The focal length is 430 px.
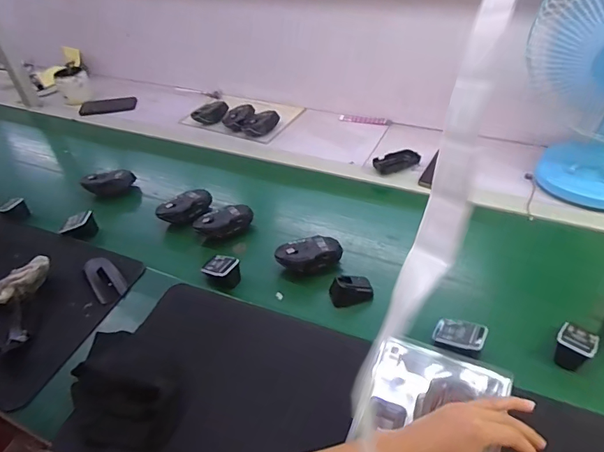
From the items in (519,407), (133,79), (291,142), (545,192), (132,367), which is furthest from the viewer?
(133,79)

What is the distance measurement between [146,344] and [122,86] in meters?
0.99

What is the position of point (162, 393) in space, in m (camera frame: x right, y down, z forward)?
(-0.188, 0.225, 0.573)

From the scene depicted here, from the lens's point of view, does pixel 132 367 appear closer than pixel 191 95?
Yes

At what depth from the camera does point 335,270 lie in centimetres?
76.3

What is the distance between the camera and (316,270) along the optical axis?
73.9 centimetres

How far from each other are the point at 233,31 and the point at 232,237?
0.76 metres

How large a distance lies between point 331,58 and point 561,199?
736 millimetres

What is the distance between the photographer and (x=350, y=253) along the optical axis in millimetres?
796

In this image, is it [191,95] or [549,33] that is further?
[191,95]

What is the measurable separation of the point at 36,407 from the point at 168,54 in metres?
1.05

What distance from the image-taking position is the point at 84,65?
1.46 metres

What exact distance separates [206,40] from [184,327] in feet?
3.11

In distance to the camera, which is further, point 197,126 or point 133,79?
point 133,79

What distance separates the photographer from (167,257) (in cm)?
111.7

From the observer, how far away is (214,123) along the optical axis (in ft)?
3.87

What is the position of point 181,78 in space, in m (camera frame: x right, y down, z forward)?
(-0.385, -0.470, 1.356)

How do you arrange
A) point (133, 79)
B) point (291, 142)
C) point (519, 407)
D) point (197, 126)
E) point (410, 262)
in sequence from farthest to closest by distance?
point (133, 79) → point (197, 126) → point (291, 142) → point (519, 407) → point (410, 262)

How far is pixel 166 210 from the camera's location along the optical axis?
85.6cm

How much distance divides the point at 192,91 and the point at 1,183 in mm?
592

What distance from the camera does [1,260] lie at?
0.84 metres

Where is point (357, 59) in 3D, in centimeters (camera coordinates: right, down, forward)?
(15.8, -47.8, 122.4)

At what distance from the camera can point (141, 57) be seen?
4.377 feet
